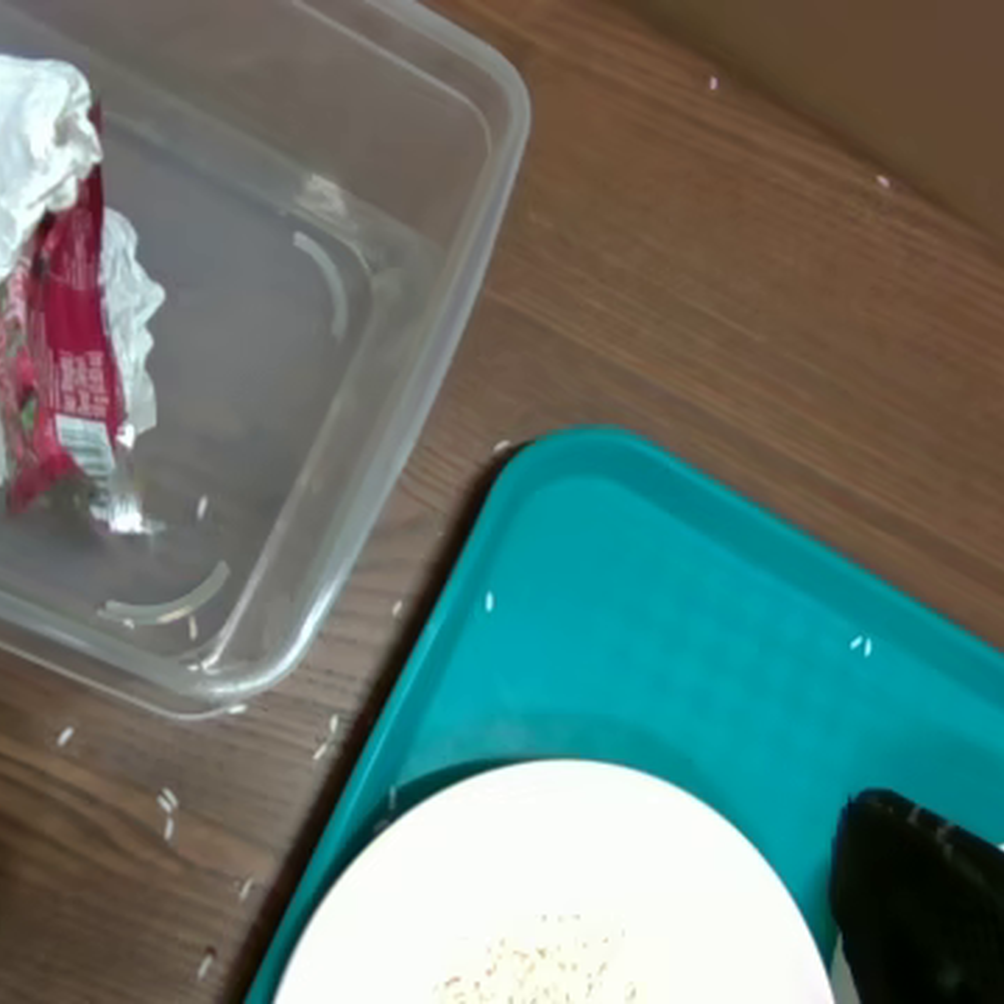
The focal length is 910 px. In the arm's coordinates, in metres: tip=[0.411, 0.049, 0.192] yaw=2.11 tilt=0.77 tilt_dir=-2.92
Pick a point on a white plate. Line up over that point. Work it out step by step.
White plate: at (559, 860)
Going straight down, the gripper lands at: (213, 776)
Offset right in the picture ≈ 0.110 m
Offset up in the picture ≈ -0.025 m
Picture right, in the arm's axes = (cos(yaw), sin(yaw)) = (cos(2.11), sin(2.11)) = (-0.513, 0.858)
Picture up, in the arm's axes = (-sin(yaw), cos(yaw)) = (-0.858, -0.513)
Move = offset right × picture right + offset up × picture up = 0.110 × (-0.513, 0.858) + (-0.025) × (-0.858, -0.513) = (-0.035, 0.107) m
Target = tip + move = (0.411, 0.049) + (-0.035, 0.107) = (0.376, 0.156) m
Length of the move = √((-0.035)² + 0.107²) = 0.113 m
Lined up before the move (within 0.02 m)? 0.113 ≥ 0.02, so no
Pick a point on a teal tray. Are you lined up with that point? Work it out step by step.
Teal tray: at (645, 626)
Going straight down, the gripper lands at: (213, 776)
Offset right in the picture ≈ 0.152 m
Offset up in the picture ≈ 0.053 m
Picture right, in the arm's axes = (cos(yaw), sin(yaw)) = (cos(2.11), sin(2.11)) = (-0.513, 0.858)
Picture up, in the arm's axes = (-sin(yaw), cos(yaw)) = (-0.858, -0.513)
Move = offset right × picture right + offset up × picture up = 0.152 × (-0.513, 0.858) + 0.053 × (-0.858, -0.513) = (-0.123, 0.103) m
Target = tip + move = (0.411, 0.049) + (-0.123, 0.103) = (0.288, 0.152) m
Length of the move = √((-0.123)² + 0.103²) = 0.160 m
Lined up (within 0.02 m)? 0.160 ≥ 0.02, so no
